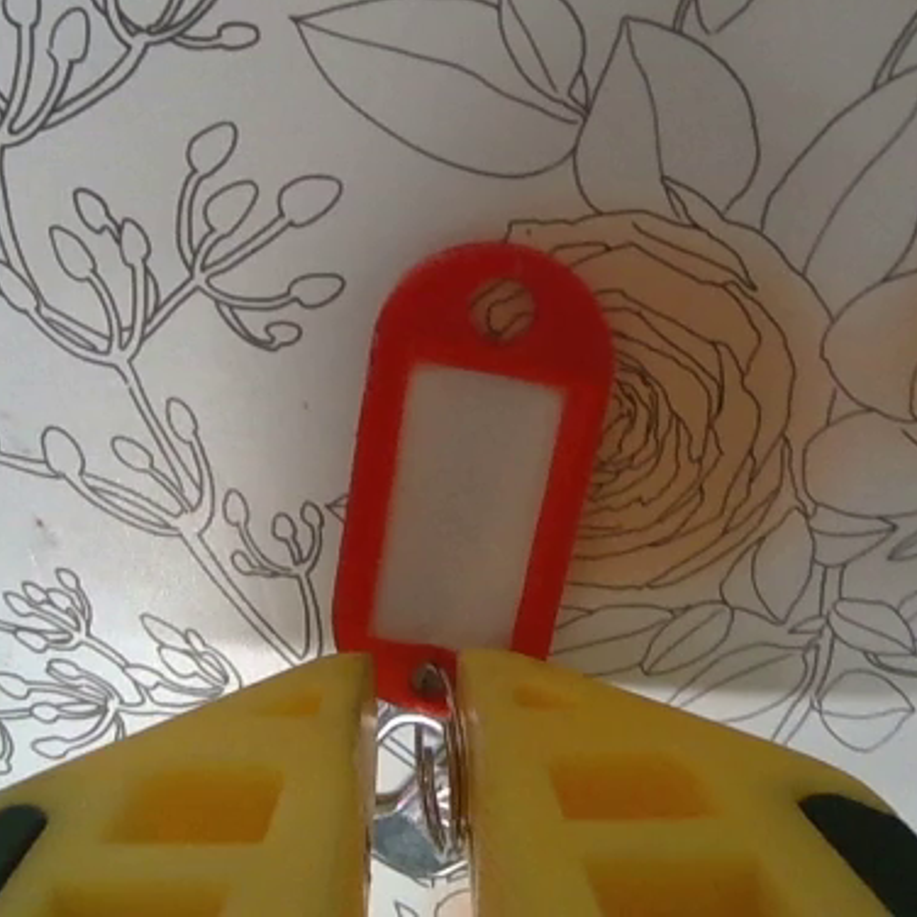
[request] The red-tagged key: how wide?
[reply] The red-tagged key: about 0.022 m.
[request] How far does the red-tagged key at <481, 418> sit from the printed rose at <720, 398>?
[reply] Straight line: 0.022 m.
